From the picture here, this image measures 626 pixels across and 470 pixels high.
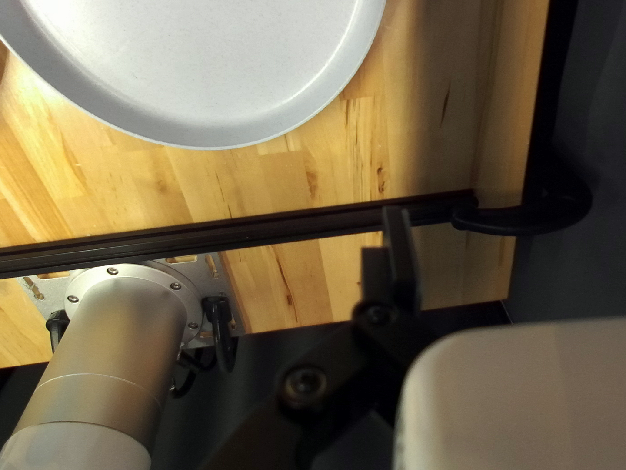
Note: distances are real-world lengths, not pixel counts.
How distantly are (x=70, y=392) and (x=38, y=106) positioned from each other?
207mm

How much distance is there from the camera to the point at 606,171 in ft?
1.304

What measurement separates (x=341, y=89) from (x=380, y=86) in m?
0.029

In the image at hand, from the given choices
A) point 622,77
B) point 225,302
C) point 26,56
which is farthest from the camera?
point 225,302

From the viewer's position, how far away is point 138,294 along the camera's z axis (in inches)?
16.48

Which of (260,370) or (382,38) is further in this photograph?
(260,370)

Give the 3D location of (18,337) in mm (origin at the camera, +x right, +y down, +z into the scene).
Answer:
(-304, 107, 504)

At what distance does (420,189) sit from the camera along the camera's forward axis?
1.319 feet

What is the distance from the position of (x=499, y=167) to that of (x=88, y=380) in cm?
36.6

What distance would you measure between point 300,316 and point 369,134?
219 mm

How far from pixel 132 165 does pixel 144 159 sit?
0.039 ft

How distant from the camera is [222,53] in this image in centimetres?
32.9

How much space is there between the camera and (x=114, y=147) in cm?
37.2

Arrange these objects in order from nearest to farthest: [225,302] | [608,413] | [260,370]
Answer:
[608,413] < [225,302] < [260,370]

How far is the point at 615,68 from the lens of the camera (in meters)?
0.367

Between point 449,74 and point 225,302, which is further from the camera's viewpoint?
point 225,302

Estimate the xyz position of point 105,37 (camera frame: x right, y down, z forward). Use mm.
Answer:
(-139, -132, 320)

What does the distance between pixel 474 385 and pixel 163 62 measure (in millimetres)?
327

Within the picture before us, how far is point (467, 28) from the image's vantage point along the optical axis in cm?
31.9

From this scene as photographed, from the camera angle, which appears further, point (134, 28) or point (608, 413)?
point (134, 28)

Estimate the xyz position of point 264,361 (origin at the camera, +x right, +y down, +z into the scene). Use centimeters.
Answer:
(-7.1, 18.9, 69.6)

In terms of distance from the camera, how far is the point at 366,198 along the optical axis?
1.334 ft

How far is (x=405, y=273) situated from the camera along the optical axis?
0.359 ft
